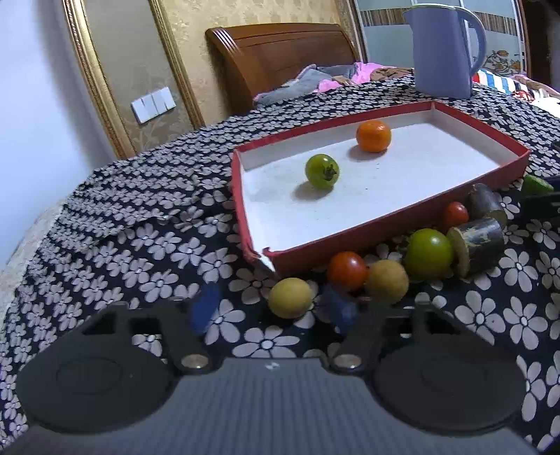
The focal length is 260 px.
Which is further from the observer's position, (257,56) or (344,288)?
(257,56)

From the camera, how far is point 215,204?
0.270 meters

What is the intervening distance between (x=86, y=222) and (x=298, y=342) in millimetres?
411

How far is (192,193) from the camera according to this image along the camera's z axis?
1.060ft

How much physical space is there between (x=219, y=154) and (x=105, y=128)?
0.584 metres

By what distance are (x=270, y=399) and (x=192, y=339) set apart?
3.1cm

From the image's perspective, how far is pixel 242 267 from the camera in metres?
0.196

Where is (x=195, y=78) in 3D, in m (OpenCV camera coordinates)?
(-0.336, -0.634, 0.986)

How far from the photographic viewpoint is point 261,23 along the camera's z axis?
123.9 cm

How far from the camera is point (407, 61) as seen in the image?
2522 millimetres

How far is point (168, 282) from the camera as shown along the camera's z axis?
20.7 centimetres

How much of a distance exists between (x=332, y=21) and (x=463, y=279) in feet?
8.965

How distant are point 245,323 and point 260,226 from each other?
0.096m

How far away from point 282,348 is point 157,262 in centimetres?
15.3

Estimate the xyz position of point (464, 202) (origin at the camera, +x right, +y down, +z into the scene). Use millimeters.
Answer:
(157, -17, 170)

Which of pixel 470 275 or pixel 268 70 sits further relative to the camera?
pixel 268 70

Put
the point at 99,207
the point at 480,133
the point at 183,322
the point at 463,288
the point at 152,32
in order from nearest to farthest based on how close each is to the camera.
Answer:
the point at 183,322, the point at 463,288, the point at 480,133, the point at 99,207, the point at 152,32

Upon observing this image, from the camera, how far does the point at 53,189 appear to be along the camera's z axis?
639 millimetres

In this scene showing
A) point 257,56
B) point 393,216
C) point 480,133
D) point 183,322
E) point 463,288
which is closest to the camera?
point 183,322

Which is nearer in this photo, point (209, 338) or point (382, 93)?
point (209, 338)

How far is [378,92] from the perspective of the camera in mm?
531

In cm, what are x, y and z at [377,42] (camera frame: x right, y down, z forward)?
(137.5, -235.6, 258.5)

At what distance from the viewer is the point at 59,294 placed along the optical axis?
22.6 centimetres
